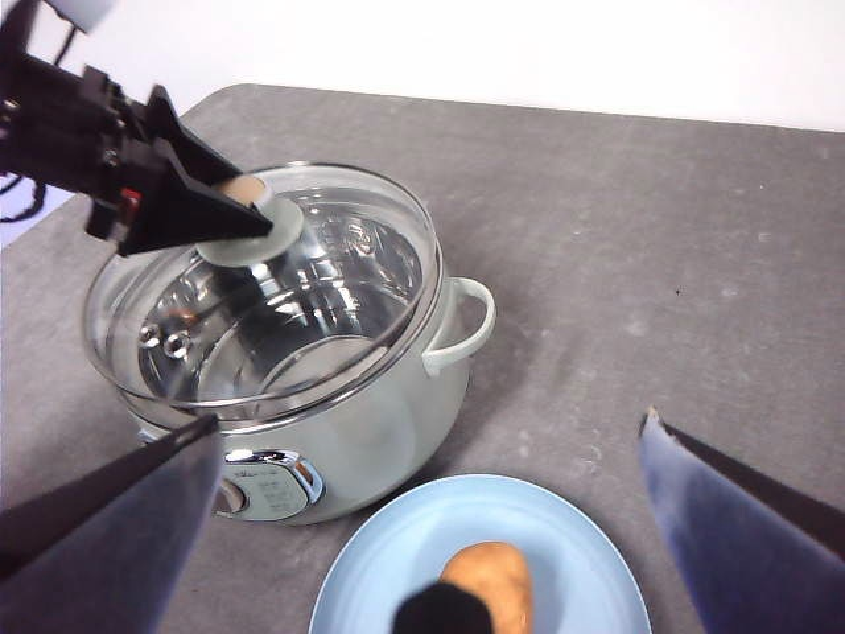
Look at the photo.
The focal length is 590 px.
Prompt: teleop check: sideways distance from claw to the plate at [384, 569]?
Response: 32 mm left.

Prompt: From where this photo was taken, how far away is the plate at [384, 569]?
Response: 397 mm.

